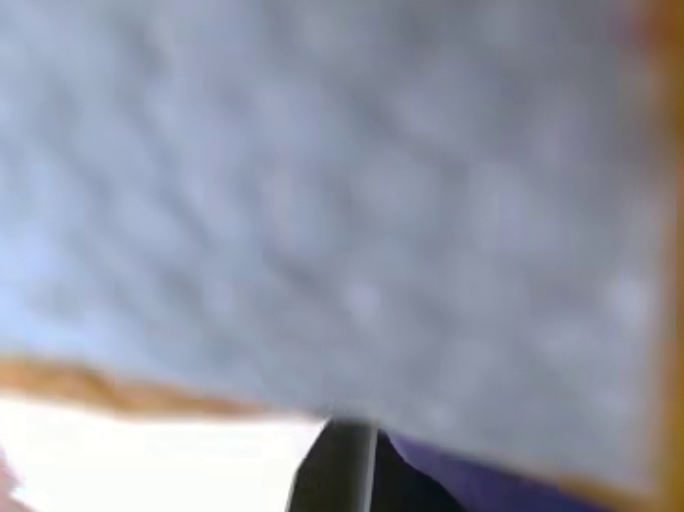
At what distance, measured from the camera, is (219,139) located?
53 millimetres

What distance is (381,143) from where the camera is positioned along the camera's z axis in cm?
5.2

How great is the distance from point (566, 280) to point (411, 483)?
0.027 m

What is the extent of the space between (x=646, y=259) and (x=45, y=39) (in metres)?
0.045

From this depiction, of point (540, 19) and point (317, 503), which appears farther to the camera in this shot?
point (317, 503)

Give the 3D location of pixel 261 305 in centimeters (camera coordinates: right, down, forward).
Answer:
(-0.7, 0.4, 6.3)

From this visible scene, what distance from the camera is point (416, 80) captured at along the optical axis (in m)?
0.049

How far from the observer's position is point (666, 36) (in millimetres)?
45

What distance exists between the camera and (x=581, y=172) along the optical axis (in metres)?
0.049

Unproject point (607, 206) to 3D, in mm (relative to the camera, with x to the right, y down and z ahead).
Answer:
(18, -3, 49)

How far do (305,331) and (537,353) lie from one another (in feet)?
0.065

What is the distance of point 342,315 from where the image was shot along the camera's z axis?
0.061 m

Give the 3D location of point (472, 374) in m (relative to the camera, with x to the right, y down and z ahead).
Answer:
(0.011, 0.010, 0.060)

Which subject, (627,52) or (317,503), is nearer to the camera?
(627,52)

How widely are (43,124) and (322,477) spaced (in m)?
0.039

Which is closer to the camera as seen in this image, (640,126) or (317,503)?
(640,126)

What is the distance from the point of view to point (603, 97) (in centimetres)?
4.7

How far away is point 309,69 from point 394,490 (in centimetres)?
3.9

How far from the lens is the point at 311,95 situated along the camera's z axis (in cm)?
5.1

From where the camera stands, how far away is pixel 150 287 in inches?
2.51
